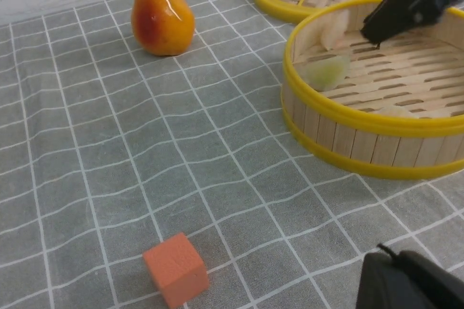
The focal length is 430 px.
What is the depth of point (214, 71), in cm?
54.4
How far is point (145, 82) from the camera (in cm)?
54.0
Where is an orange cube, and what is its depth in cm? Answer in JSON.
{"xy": [174, 261], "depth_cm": 31.7}
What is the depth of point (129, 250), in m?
0.367
